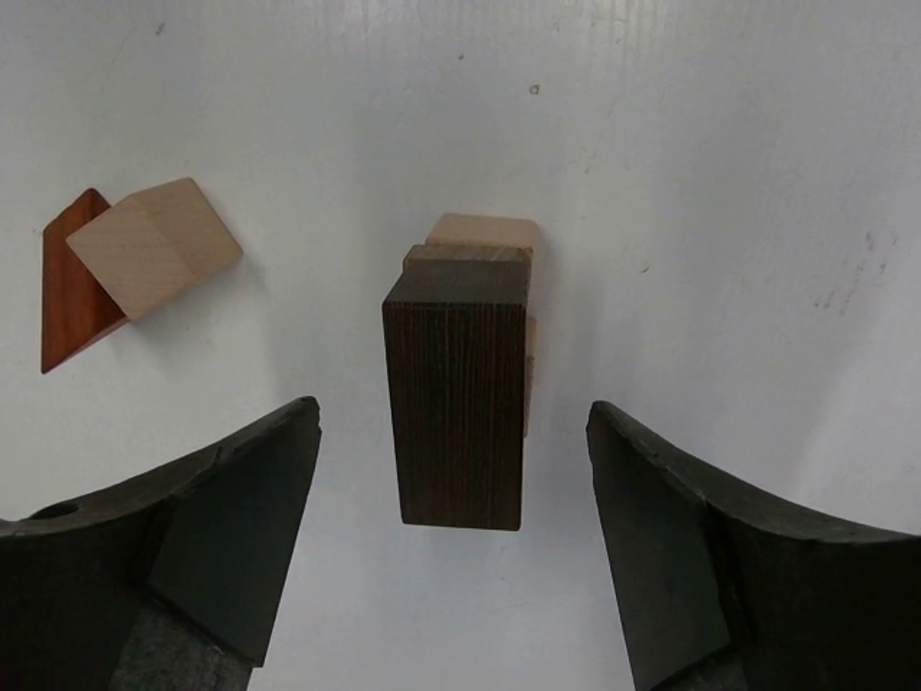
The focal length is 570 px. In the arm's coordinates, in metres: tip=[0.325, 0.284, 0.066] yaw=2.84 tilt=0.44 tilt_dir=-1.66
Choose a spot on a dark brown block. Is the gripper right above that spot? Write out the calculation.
Dark brown block: at (458, 389)
Going straight down, the gripper lands at: (452, 412)
Error right in the picture ≈ 0.005 m
Error up in the picture ≈ 0.018 m
Picture right, in the arm's axes = (cos(yaw), sin(yaw)) = (cos(2.84), sin(2.84)) = (-0.955, 0.297)
Picture up, in the arm's axes = (-sin(yaw), cos(yaw)) = (-0.297, -0.955)
Move = error right · picture right + error up · picture up = 0.005 · (-0.955, 0.297) + 0.018 · (-0.297, -0.955) = (-0.010, -0.016) m
Target = tip + move = (0.325, 0.284) + (-0.010, -0.016) = (0.315, 0.268) m
Length of the move = √((-0.010)² + (-0.016)²) = 0.019 m
Lined up (within 0.02 m)? 0.019 < 0.02, so yes
